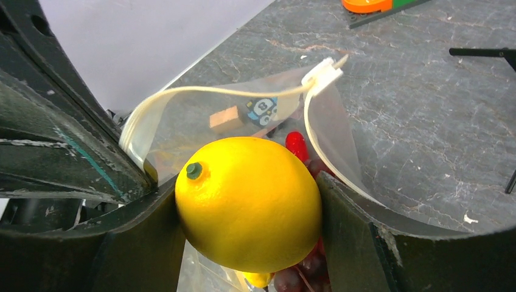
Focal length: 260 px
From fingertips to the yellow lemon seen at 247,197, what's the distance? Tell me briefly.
Looks like 2.1 in.
